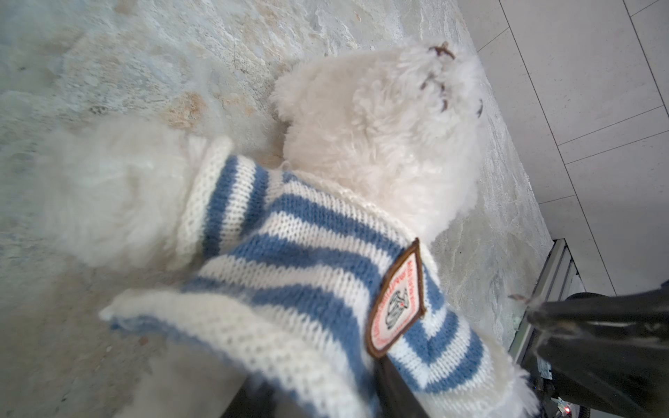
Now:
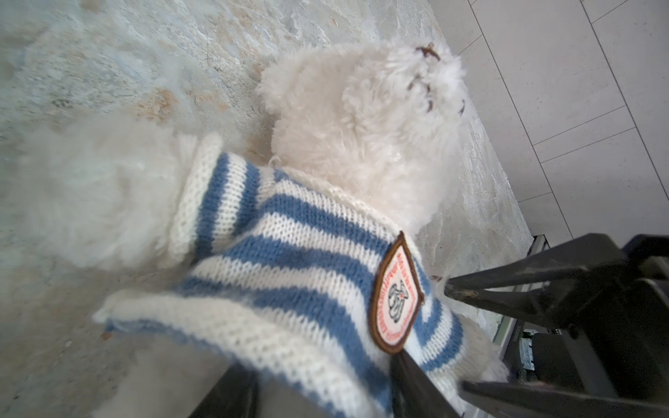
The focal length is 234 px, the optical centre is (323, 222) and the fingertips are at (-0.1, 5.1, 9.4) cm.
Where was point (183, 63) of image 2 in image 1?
[211, 66]
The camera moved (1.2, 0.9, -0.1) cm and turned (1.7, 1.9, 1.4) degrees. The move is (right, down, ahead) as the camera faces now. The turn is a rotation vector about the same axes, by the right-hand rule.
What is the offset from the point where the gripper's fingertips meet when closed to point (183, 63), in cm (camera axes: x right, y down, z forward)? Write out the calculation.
In image 1: (211, 66)
Lens distortion: small
With the camera's turn undone = (211, 66) rotated by (-1.7, -1.9, -1.4) degrees = (200, 76)
Parallax in x = 200 - 183 = 17 px
Pixels from centre = 200 - 323 = -123 px
Depth = (focal length * move right - pixels from centre * move ahead) / parallax = (234 * 1.2 - (-123) * (-0.1)) / 17 = (280.8 - 12.3) / 17 = 268.5 / 17 = 15.8 cm
Right of the camera ~ -9.5 cm
Down from the camera ~ -10.1 cm
From the fingertips = (right, down, depth) - fingertips = (-9.5, -10.1, 15.8) - (-0.1, 5.1, 9.4) = (-9.4, -15.2, 6.4) cm
Would closing now pinch that exact spot? no
